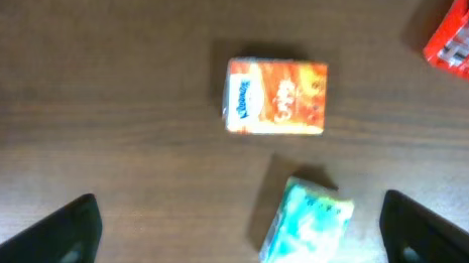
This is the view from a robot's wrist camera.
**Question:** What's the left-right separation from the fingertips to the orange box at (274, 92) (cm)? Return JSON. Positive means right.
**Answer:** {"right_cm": 2.5}

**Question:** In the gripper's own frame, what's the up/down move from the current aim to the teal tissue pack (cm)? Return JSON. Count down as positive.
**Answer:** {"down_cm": 13.4}

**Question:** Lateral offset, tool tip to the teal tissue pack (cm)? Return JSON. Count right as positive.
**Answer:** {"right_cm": 5.2}

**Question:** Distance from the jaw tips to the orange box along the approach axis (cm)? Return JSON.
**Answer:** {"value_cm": 15.1}

